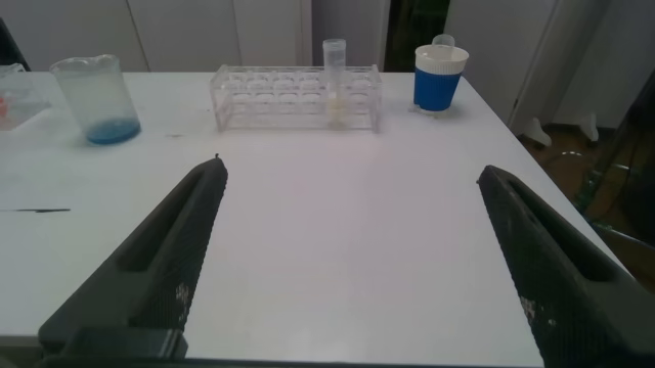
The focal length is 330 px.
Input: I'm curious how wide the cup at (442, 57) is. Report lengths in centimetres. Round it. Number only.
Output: 7
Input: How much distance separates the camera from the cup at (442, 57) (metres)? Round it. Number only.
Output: 0.48
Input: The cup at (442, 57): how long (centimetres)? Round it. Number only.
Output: 11
